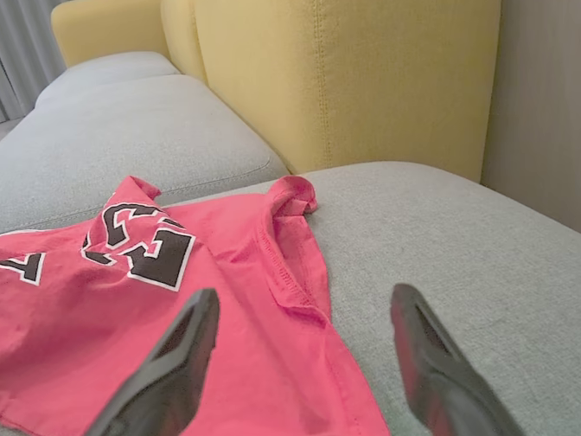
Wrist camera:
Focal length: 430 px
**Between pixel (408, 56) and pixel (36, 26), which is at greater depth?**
pixel (36, 26)

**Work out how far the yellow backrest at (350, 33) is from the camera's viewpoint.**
57.0 cm

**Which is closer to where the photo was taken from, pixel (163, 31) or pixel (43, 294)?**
pixel (43, 294)

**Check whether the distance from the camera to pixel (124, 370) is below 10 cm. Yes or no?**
no

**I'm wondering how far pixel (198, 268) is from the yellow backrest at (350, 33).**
42.3 cm

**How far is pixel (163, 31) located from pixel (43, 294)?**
264.5 cm

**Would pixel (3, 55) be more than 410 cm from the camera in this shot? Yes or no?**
no

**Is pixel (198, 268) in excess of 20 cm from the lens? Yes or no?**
yes

